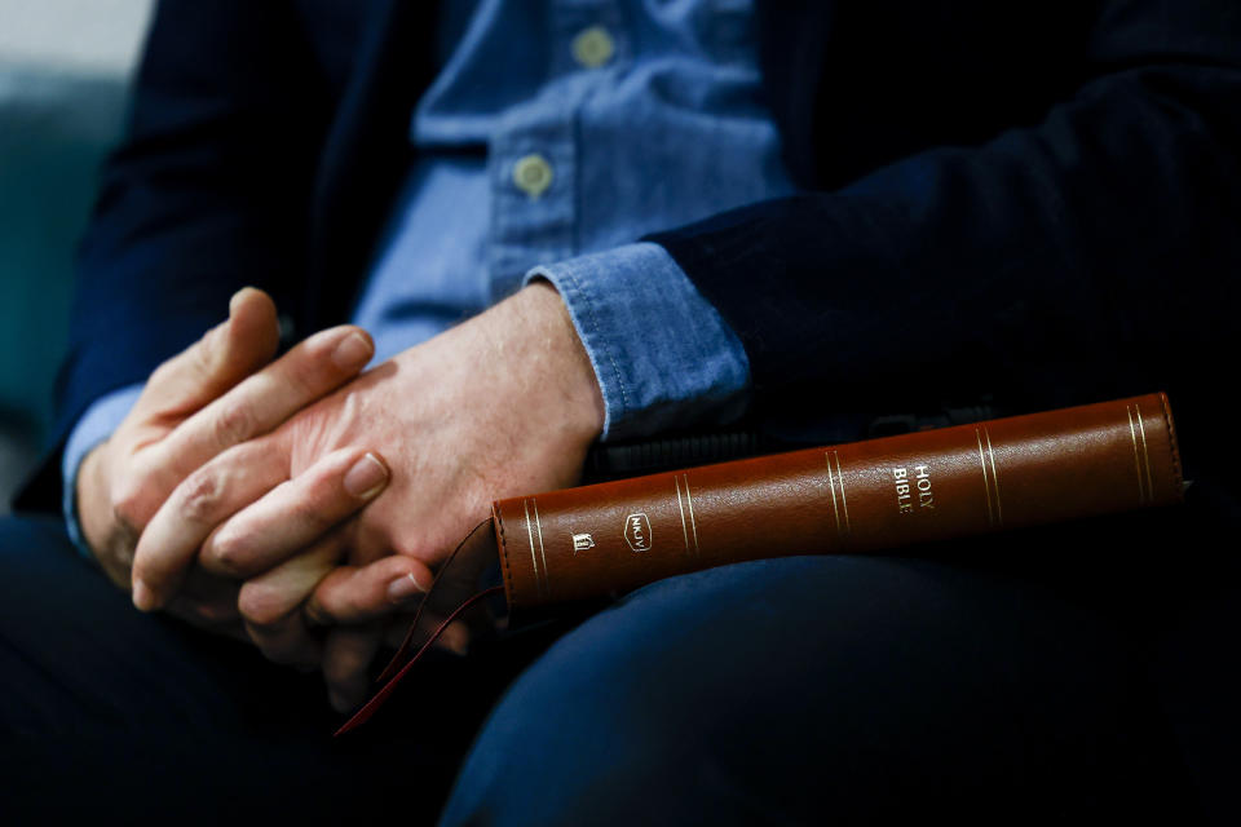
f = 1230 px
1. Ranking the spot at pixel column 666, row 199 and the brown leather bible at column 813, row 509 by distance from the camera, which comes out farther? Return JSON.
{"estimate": "spot at pixel column 666, row 199"}
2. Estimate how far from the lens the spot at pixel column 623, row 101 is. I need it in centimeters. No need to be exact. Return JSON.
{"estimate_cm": 54}
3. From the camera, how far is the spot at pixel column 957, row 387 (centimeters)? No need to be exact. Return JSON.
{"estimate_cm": 43}
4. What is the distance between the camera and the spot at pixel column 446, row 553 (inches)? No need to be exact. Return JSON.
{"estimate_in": 17}
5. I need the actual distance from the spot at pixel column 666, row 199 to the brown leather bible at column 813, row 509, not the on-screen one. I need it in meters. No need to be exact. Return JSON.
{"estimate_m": 0.21}
